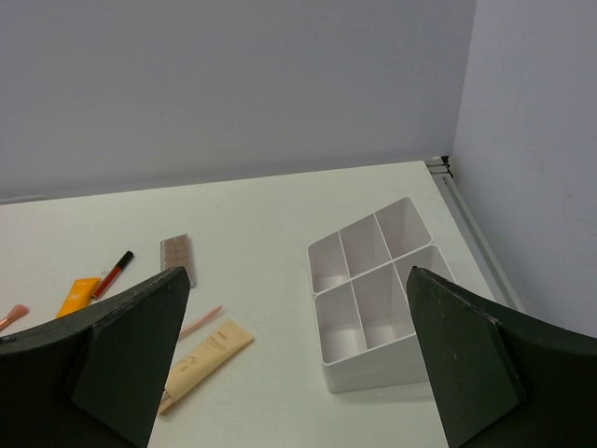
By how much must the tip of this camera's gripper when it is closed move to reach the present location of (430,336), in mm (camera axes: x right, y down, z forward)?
(45, 17, -28)

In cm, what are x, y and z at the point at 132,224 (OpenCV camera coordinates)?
(-32.7, 0.4, 73.8)

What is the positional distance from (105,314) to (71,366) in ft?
0.064

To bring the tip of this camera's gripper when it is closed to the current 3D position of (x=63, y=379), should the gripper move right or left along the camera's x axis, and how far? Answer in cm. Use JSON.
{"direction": "left", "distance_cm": 4.6}

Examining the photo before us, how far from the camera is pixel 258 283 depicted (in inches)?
22.64

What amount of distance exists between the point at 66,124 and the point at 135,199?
0.210 m

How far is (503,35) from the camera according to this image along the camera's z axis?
1.815 ft

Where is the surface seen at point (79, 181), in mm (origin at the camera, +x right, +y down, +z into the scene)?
(-517, -98, 874)

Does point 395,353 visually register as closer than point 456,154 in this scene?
Yes

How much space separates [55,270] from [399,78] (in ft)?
2.405

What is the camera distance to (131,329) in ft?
0.331

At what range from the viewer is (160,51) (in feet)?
2.211

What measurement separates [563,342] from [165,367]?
0.375 feet

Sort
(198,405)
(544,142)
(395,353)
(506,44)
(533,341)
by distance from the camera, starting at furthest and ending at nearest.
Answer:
(506,44) > (544,142) > (198,405) > (395,353) > (533,341)

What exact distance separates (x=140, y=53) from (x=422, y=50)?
521mm

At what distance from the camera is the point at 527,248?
52.7 cm

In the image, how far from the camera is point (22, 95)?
2.401ft

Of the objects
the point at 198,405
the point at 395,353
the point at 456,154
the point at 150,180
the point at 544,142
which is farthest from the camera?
the point at 150,180

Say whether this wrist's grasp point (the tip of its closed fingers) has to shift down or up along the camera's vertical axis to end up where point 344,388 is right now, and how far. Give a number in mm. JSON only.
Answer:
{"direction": "down", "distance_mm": 170}

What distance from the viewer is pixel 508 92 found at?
0.551 meters

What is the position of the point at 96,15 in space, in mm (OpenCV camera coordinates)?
(-346, -361, 633)

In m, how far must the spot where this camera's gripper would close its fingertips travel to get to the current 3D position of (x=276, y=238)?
0.502

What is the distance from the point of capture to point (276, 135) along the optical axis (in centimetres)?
78.9

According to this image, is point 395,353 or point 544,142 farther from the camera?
point 544,142

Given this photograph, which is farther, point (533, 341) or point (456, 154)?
point (456, 154)

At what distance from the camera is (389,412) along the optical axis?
40.5 cm

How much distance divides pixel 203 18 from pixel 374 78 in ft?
1.082
